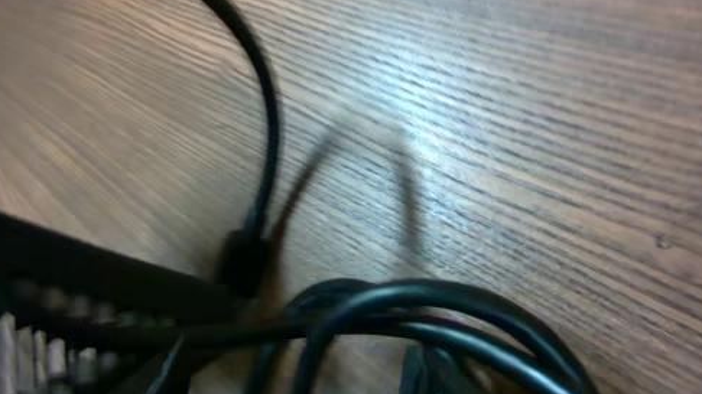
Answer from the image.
How far back from the lens is point x=520, y=9? No need to be exact.
Answer: 133 millimeters.
Distance of point x=215, y=218 from the lens? No need to be exact.
Answer: 170 millimeters.
What is the true 3D distance from point x=483, y=279 to point x=233, y=208? No need to be exact.
Answer: 90 millimeters.
